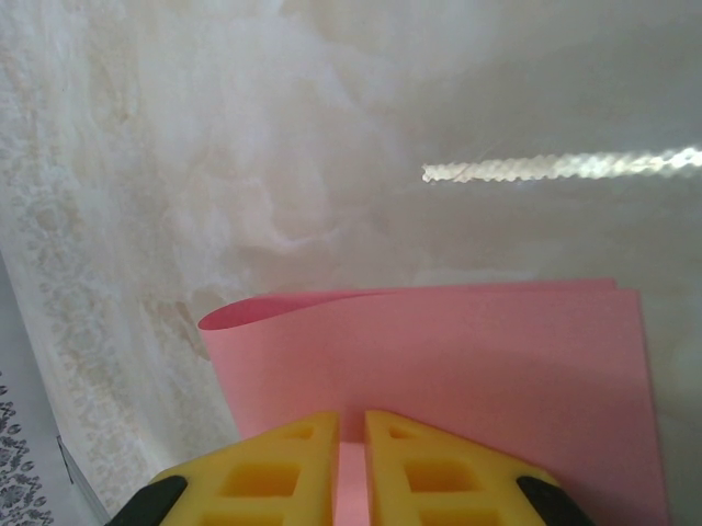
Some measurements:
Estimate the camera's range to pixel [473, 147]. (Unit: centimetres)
About 6.1 centimetres from the camera.
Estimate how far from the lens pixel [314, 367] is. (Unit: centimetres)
Close to 9.8 centimetres.
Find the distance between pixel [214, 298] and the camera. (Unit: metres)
The depth is 0.132 metres.
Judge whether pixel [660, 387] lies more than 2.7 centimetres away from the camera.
Yes.
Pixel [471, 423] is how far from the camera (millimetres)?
The camera is 74 millimetres from pixel [471, 423].
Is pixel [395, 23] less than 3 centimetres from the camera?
No.
